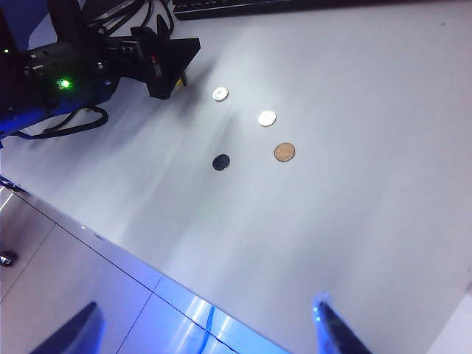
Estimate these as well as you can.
What forward distance along the gripper's pointing direction separates the fingertips from the coin at <284, 151>? (in inches) Format: JSON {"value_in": 8.8}
How big is the sideways gap from the hand to the coin at <284, 151>, and which way? (in inches) Format: JSON Count right as positive. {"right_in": 1.8}
